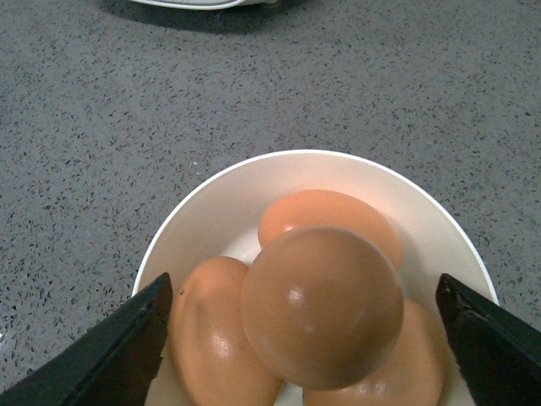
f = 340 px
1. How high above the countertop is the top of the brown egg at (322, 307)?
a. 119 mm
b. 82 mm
b
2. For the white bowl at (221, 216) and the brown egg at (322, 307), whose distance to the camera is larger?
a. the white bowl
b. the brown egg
a
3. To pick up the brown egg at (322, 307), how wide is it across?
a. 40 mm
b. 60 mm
a
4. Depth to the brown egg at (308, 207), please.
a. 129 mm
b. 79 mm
a
